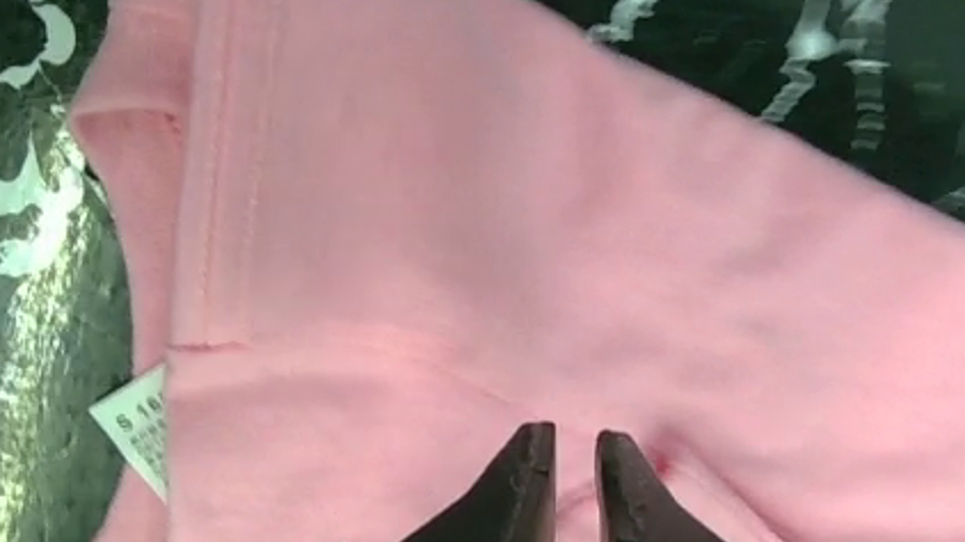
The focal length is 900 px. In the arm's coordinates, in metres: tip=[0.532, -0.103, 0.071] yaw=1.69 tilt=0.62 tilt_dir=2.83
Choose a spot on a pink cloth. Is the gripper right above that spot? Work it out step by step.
Pink cloth: pixel (417, 222)
Spot straight below the gripper: (509, 359)
Error right in the image ≈ -0.019 m
Error up in the image ≈ 0.032 m
Image right, in the arm's axes = (cos(yaw), sin(yaw)) = (cos(1.69), sin(1.69)) = (-0.119, 0.993)
Image up, in the arm's axes = (-sin(yaw), cos(yaw)) = (-0.993, -0.119)
Move = error right × image right + error up × image up = -0.019 × (-0.119, 0.993) + 0.032 × (-0.993, -0.119) = (-0.030, -0.023) m
Goal = tip + move = (0.532, -0.103) + (-0.030, -0.023) = (0.502, -0.126) m
Length of the move = √((-0.030)² + (-0.023)²) = 0.038 m
Lined up (within 0.02 m)? 0.038 ≥ 0.02, so no
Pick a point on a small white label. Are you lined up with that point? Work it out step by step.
Small white label: pixel (133, 412)
Spot straight below the gripper: (509, 359)
Error right in the image ≈ -0.077 m
Error up in the image ≈ -0.006 m
Image right, in the arm's axes = (cos(yaw), sin(yaw)) = (cos(1.69), sin(1.69)) = (-0.119, 0.993)
Image up, in the arm's axes = (-sin(yaw), cos(yaw)) = (-0.993, -0.119)
Move = error right × image right + error up × image up = -0.077 × (-0.119, 0.993) + (-0.006) × (-0.993, -0.119) = (0.015, -0.076) m
Goal = tip + move = (0.532, -0.103) + (0.015, -0.076) = (0.547, -0.179) m
Length of the move = √(0.015² + (-0.076)²) = 0.077 m
Lined up (within 0.02 m)? 0.077 ≥ 0.02, so no
